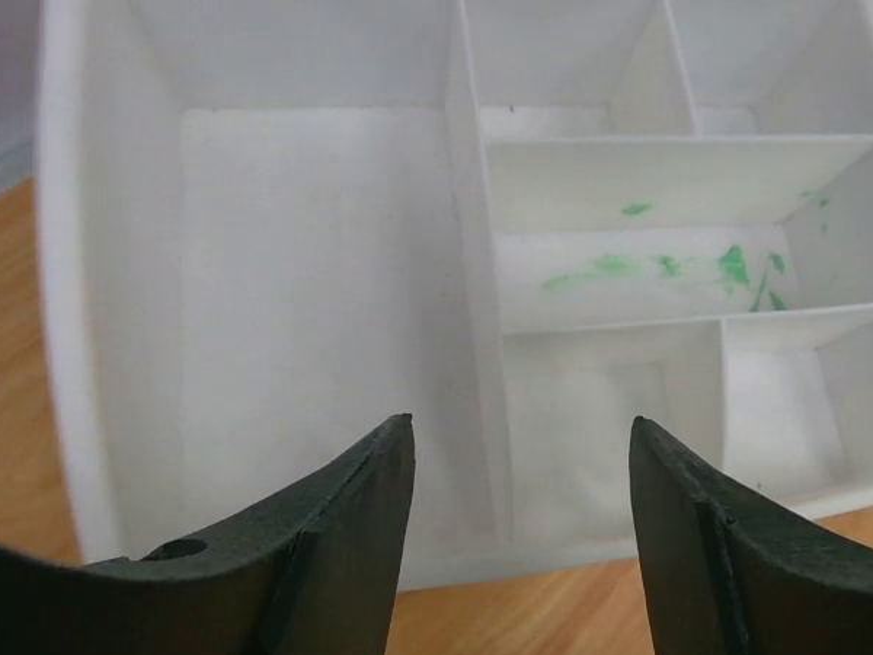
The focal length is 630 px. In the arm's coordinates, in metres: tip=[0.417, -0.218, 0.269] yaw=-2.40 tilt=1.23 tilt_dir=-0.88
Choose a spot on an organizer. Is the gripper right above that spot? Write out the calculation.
Organizer: at (58, 291)
Going straight down, the gripper lands at: (514, 438)
Error right in the image ≈ -0.102 m
Error up in the image ≈ 0.023 m
Image right, in the arm's axes = (cos(yaw), sin(yaw)) = (cos(-2.40), sin(-2.40)) = (-0.737, -0.675)
Image up, in the arm's axes = (-sin(yaw), cos(yaw)) = (0.675, -0.737)
Move = error right · image right + error up · image up = -0.102 · (-0.737, -0.675) + 0.023 · (0.675, -0.737) = (0.091, 0.052) m
Target = tip + move = (0.417, -0.218) + (0.091, 0.052) = (0.508, -0.166) m
Length of the move = √(0.091² + 0.052²) = 0.105 m
Lined up (within 0.02 m)? 0.105 ≥ 0.02, so no
